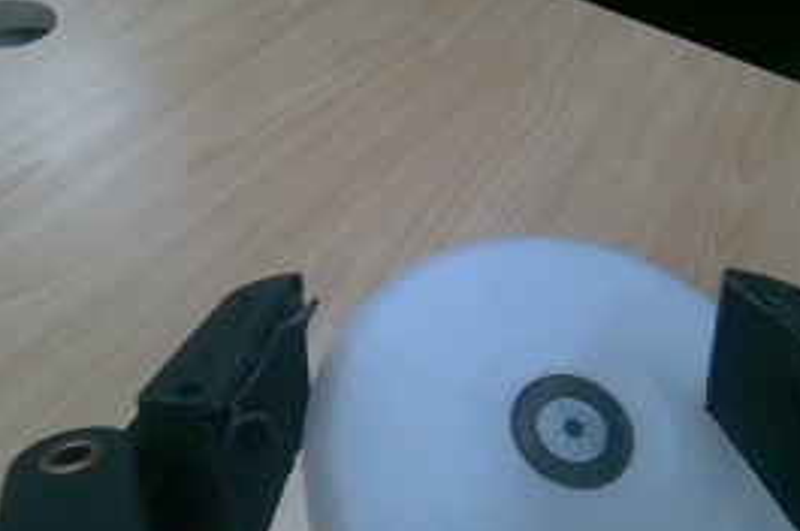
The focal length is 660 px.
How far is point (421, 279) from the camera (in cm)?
10.0
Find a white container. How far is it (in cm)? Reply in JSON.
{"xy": [599, 529], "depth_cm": 7.8}
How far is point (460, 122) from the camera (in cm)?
34.1
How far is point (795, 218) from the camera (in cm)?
32.6
